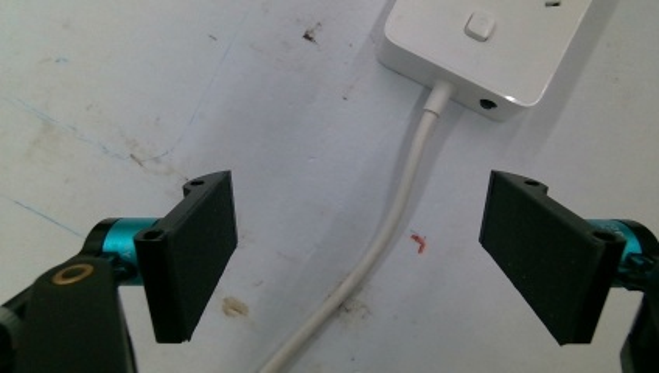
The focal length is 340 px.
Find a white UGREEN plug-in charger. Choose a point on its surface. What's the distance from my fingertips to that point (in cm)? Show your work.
Where the fingertips would meet: pixel (358, 208), depth: about 11.4 cm
White UGREEN plug-in charger: pixel (488, 45), depth: about 16.6 cm
Ahead = object depth - fingertip depth = 16.6 - 11.4 = 5.2 cm
Right of the fingertips: about 6.9 cm
Down from the fingertips: about -7.7 cm
Distance = sqrt(ahead^2 + right^2 + down^2) = sqrt(5.2^2 + 6.9^2 + (-7.7)^2) = 11.6 cm
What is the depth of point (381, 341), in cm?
19.1
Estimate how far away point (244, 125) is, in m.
0.199
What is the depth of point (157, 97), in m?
0.202
